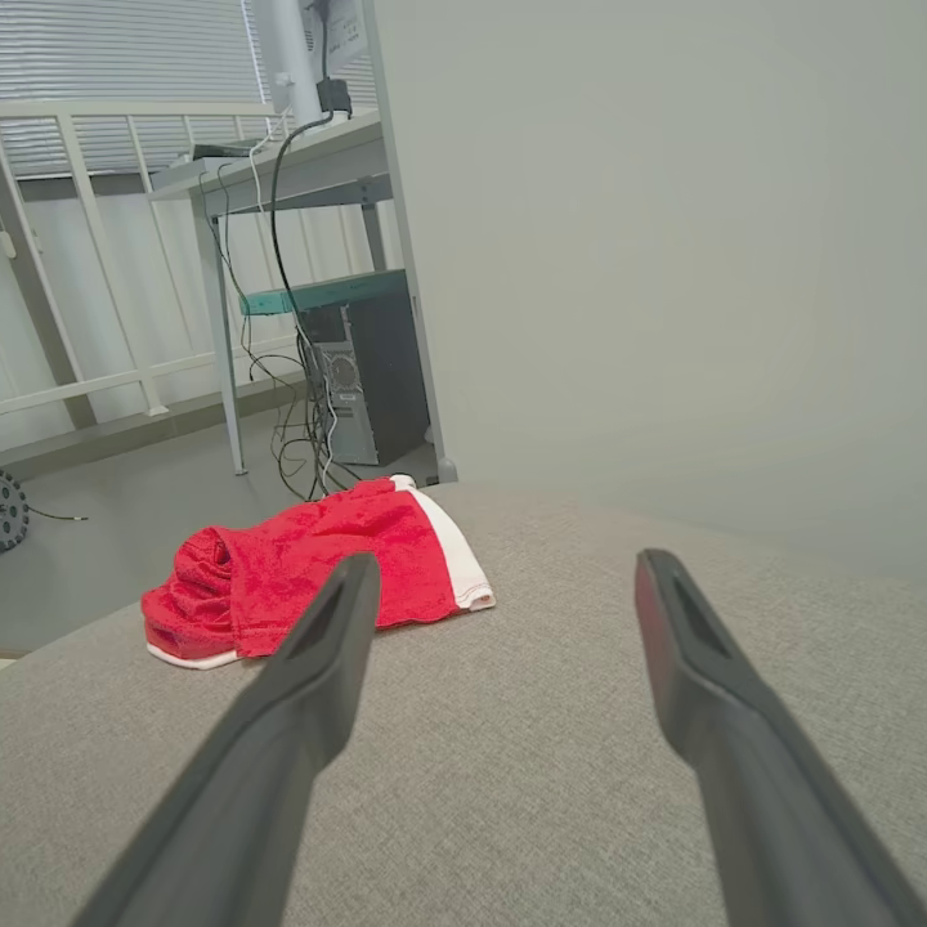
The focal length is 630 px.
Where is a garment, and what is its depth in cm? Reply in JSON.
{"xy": [232, 600], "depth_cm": 37.4}
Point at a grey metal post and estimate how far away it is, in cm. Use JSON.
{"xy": [37, 310], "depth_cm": 194.3}
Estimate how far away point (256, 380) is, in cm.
247.3
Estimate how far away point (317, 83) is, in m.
1.10
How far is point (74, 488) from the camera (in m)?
2.13
